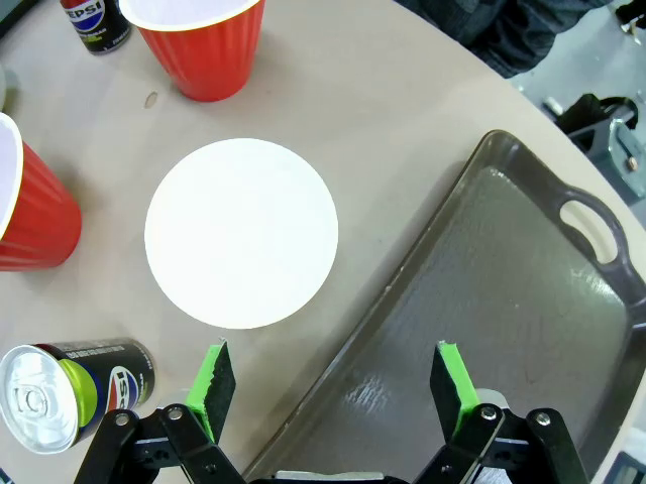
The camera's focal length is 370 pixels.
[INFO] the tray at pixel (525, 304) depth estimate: 26.8 cm
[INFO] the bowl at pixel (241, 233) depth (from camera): 20.4 cm
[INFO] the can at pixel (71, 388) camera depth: 12.0 cm
